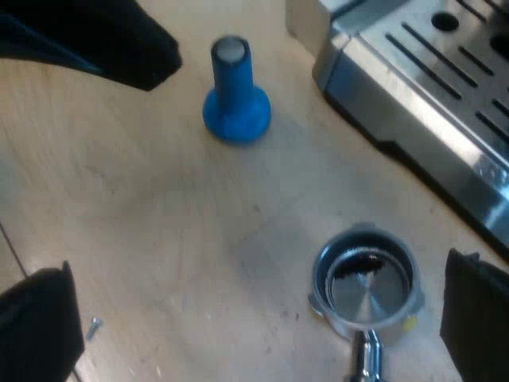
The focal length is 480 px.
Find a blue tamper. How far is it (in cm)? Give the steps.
Position in the image: (235, 91)
Edge pixels: (237, 36), (237, 143)
Size in the image = 143 − 36 = 107 px
Real size ≈ 7.7 cm
Depth = focal length × real size / size in the image = 480 × 7.7 / 107 = 34.5 cm
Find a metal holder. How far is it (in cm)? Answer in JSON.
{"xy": [366, 286], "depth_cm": 29.5}
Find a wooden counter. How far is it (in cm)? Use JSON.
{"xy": [175, 231], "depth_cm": 32.6}
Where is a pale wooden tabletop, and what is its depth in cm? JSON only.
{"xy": [199, 239], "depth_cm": 32.4}
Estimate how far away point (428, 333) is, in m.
0.294
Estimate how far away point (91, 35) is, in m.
0.163
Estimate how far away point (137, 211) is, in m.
0.333
